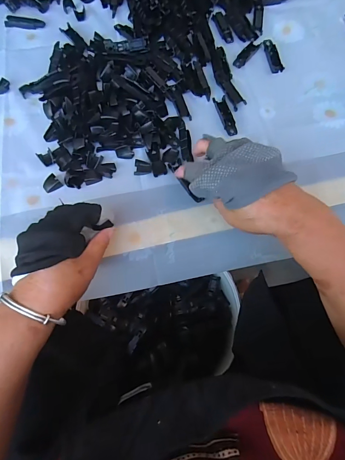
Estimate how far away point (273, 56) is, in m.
0.47
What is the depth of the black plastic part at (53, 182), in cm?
39.7
